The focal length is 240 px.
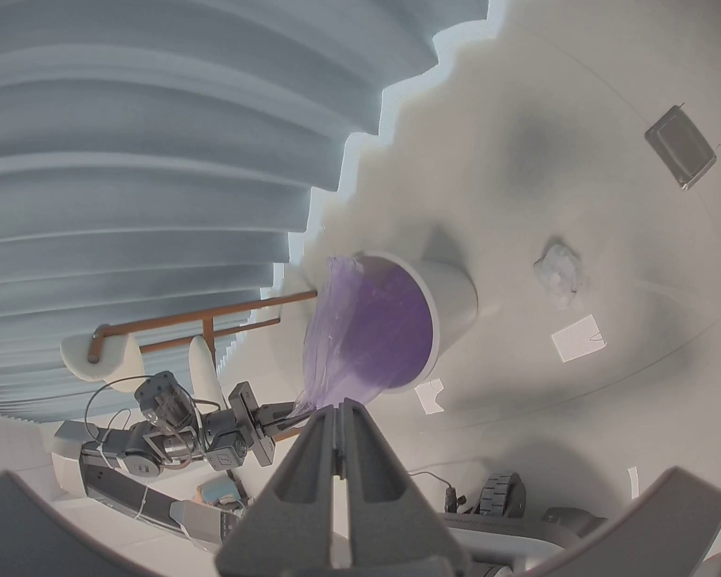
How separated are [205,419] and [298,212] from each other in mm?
666

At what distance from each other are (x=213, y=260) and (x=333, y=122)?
55.1 centimetres

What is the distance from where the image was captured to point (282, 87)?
1.146 ft

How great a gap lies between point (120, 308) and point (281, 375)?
793 mm

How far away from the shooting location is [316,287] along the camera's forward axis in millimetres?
869

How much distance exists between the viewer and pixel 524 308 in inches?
16.27

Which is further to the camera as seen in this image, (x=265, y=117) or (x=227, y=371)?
(x=227, y=371)

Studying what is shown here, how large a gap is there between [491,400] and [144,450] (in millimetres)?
625

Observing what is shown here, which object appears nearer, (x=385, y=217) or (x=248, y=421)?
(x=248, y=421)

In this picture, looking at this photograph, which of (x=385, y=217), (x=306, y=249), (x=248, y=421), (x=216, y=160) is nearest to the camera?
(x=248, y=421)

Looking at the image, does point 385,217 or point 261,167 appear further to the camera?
point 385,217

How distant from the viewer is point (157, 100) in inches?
11.03

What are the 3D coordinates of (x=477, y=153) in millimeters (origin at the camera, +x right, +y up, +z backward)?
(245, 274, -433)

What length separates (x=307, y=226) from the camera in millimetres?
848

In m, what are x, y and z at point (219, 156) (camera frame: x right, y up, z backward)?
(-0.292, 0.277, -0.418)

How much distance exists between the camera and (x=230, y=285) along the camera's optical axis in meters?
0.898

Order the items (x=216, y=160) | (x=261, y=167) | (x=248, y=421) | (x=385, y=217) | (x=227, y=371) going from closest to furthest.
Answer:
1. (x=248, y=421)
2. (x=216, y=160)
3. (x=261, y=167)
4. (x=385, y=217)
5. (x=227, y=371)

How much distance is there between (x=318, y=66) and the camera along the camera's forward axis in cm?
38.0

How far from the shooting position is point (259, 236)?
804 millimetres

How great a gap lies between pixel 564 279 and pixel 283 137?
0.644 metres

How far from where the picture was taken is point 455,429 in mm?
533

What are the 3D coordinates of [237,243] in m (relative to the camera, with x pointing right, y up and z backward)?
(-0.412, 0.152, -0.743)

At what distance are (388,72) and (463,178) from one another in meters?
0.313
